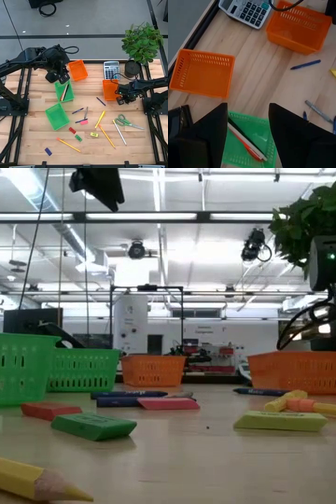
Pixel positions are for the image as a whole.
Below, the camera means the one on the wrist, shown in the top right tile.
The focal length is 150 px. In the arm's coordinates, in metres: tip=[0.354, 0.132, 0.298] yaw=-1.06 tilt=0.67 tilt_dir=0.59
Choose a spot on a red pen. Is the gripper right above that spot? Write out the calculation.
Red pen: pixel (245, 141)
Spot straight below the gripper: (248, 128)
Offset right in the image ≈ -0.010 m
Offset up in the image ≈ -0.031 m
Image right, in the arm's axes = (cos(yaw), sin(yaw)) = (cos(-1.06), sin(-1.06)) = (0.489, -0.872)
Image up, in the arm's axes = (-sin(yaw), cos(yaw)) = (0.872, 0.489)
Move = offset right × image right + offset up × image up = -0.010 × (0.489, -0.872) + (-0.031) × (0.872, 0.489) = (-0.032, -0.006) m
New position = tip + move = (0.354, 0.132) + (-0.032, -0.006) = (0.322, 0.126) m
Distance to move = √((-0.032)² + (-0.006)²) = 0.033 m
Lined up (within 0.02 m)? 0.033 ≥ 0.02, so no
